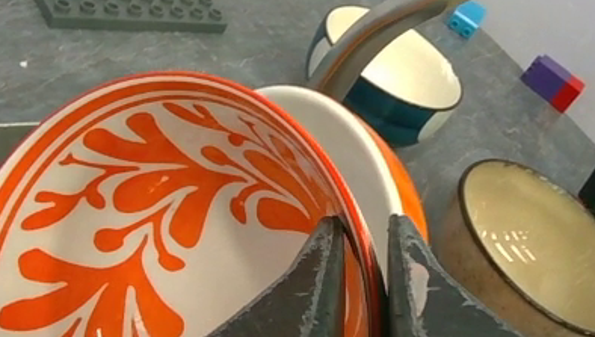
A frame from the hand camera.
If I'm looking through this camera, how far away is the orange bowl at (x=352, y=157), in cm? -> roughly 19.6 centimetres
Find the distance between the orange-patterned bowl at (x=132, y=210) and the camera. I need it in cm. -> roughly 18.9 centimetres
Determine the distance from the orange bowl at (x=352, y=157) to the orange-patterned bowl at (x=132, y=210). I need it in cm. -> roughly 6.4 centimetres
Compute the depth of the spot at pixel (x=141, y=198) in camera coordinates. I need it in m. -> roughly 0.188 metres
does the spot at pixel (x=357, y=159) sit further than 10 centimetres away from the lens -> yes
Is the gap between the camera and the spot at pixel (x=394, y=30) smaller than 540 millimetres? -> yes
